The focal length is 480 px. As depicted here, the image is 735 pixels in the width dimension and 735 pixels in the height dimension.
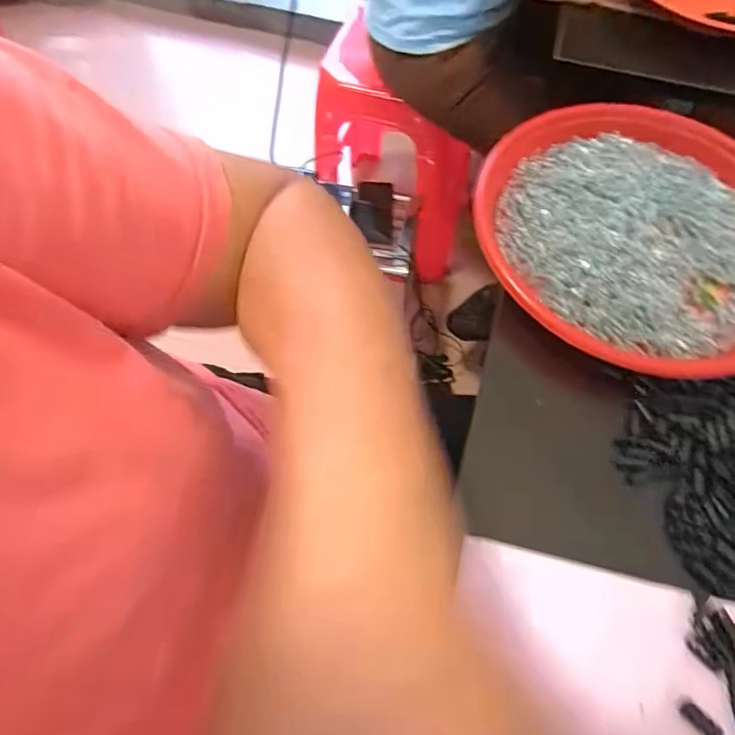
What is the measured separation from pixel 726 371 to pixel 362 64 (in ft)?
3.076

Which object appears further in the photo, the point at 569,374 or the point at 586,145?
the point at 586,145

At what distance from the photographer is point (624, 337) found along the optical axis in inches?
11.81

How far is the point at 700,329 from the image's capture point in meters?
0.300

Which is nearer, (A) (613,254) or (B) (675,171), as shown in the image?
(A) (613,254)

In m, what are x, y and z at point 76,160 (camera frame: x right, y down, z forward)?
(-0.105, -0.076, 0.184)

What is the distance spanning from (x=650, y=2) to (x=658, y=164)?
0.233 metres

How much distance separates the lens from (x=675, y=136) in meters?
0.366

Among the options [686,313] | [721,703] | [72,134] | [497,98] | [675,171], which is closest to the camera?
[72,134]

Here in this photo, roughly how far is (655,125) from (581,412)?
259 mm

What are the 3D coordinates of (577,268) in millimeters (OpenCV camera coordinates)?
(148, -69, 316)

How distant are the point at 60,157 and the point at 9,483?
0.114 m

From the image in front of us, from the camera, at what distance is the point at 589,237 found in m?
0.324

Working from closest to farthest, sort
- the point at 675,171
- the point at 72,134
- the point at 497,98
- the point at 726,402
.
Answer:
1. the point at 72,134
2. the point at 726,402
3. the point at 675,171
4. the point at 497,98

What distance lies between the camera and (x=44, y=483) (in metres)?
0.173

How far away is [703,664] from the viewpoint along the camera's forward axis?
0.752 ft

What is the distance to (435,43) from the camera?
0.745 meters

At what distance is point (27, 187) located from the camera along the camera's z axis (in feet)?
0.572

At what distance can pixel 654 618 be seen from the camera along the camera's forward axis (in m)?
0.242

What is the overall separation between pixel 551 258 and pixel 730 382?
0.453ft

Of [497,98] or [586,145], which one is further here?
[497,98]

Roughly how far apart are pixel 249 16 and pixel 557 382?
1.945 m

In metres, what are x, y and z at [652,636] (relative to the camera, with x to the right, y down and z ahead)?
(0.152, 0.142, 0.240)
